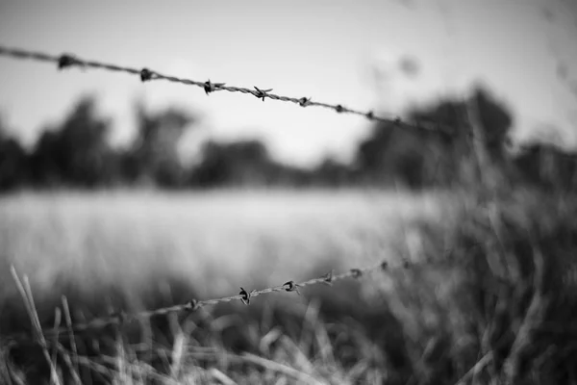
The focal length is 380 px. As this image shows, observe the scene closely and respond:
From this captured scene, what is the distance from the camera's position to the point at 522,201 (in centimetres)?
298

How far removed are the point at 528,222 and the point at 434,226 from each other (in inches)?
26.1

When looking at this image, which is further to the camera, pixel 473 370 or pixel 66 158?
pixel 66 158

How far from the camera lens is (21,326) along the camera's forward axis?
2.51 metres

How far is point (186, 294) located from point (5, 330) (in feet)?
4.80

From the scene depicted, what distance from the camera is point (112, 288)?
341cm

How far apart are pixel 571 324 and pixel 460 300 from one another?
581 mm

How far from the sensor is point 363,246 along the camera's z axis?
3213 mm

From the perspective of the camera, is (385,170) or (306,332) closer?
(306,332)

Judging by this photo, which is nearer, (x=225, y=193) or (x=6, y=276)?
(x=6, y=276)

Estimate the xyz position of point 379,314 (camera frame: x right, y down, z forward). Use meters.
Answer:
(0.69, 0.92, 2.87)

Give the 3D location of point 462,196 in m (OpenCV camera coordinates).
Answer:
(1.27, 0.03, 2.76)

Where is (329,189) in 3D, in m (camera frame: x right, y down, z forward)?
(1.97, -0.16, 18.20)

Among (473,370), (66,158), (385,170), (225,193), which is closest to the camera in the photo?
(473,370)

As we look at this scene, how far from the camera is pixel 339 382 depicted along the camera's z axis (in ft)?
5.57

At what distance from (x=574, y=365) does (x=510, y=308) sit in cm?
42

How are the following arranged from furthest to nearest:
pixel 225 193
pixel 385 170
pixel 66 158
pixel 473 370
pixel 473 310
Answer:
pixel 225 193
pixel 66 158
pixel 385 170
pixel 473 310
pixel 473 370

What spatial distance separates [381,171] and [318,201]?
371 inches

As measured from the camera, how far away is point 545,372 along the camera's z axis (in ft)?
6.08

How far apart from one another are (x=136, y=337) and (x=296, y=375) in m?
1.42

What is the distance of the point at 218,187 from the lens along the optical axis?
14273 mm

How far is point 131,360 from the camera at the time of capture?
1788 mm

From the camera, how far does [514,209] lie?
290 centimetres
